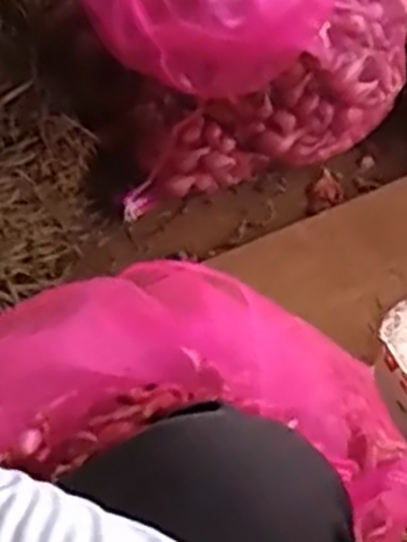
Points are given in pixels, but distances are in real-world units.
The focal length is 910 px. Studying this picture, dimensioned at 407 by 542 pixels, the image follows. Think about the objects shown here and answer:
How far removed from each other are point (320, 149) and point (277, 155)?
0.171 ft

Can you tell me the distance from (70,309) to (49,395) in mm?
98

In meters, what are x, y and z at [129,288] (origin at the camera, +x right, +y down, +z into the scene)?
(-0.054, 0.012, 0.690)

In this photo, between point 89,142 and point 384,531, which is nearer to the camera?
point 384,531

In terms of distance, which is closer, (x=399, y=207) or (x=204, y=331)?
(x=204, y=331)

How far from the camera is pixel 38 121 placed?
3.489 ft

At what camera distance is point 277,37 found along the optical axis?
0.93m

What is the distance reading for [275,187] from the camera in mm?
1104

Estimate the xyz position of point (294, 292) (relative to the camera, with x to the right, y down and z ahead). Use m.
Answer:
(0.102, 0.023, 1.011)

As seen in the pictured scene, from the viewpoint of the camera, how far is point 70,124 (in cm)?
110.1

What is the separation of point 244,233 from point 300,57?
21.7 cm

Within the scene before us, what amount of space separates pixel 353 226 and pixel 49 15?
0.48 meters

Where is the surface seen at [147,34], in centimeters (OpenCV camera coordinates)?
(-5.7, -24.4, 94.8)

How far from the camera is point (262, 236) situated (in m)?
1.05

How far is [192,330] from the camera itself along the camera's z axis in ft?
2.36

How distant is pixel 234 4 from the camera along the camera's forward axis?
3.124 feet

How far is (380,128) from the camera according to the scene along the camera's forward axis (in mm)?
1118

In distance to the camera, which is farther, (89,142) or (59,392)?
(89,142)

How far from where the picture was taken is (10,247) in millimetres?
971

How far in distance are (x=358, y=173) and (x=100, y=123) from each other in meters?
0.36

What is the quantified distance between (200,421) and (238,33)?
616mm
